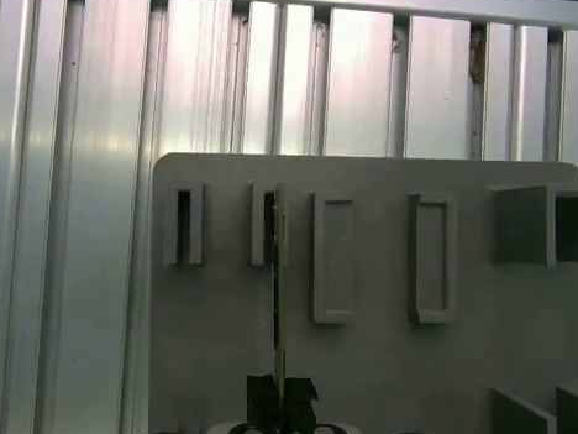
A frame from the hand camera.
measured distance the tray at pixel (371, 374) to the point at (306, 188) = 9.1 centimeters
depth of the tray at pixel (371, 374) = 23.2 centimeters
the point at (306, 188) depth (from camera) = 22.7 centimeters
3D distance between the point at (314, 249) and the point at (363, 157) = 4.9 centimeters
depth of the point at (314, 249) = 22.2 centimeters
depth of the point at (395, 155) = 24.6 centimeters
